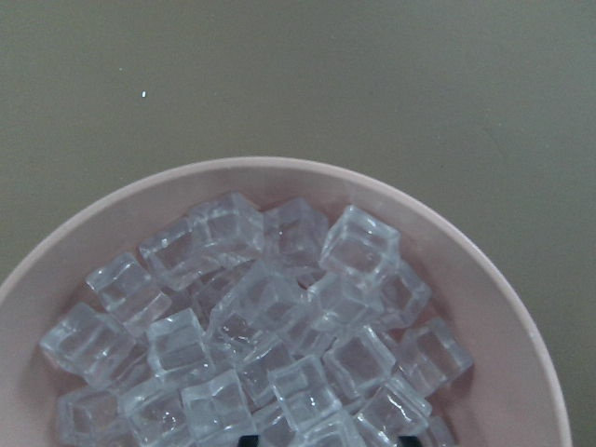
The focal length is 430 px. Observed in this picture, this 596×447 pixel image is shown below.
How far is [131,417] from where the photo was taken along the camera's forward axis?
17.5 cm

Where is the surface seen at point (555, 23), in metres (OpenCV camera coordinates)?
(0.152, -0.120, 0.255)

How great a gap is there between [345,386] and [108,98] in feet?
0.64

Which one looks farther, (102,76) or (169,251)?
(102,76)

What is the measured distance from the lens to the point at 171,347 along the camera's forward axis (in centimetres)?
17.9

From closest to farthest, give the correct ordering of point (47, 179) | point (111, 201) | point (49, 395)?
point (111, 201) < point (49, 395) < point (47, 179)

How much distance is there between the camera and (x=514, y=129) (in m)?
0.25

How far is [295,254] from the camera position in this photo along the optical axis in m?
0.17

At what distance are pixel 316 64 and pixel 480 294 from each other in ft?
0.52

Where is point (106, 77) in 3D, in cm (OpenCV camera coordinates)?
(-10.7, -8.3, 24.1)

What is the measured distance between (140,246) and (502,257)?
0.19 metres

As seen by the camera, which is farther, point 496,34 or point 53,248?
point 496,34

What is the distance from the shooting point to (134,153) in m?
0.24

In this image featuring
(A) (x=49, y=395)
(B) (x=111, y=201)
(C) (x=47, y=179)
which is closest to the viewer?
(B) (x=111, y=201)

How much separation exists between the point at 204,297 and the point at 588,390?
8.43 inches

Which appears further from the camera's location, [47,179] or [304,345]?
[47,179]

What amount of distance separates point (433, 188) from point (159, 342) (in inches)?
6.42

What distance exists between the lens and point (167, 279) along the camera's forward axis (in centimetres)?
17.9

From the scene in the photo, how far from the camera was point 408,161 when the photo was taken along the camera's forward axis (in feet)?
0.80

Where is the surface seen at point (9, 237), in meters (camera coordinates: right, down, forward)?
(-0.155, 0.006, 0.232)

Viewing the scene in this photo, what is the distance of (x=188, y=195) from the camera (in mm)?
159

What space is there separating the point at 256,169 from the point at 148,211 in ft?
0.15

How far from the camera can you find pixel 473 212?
0.24 meters
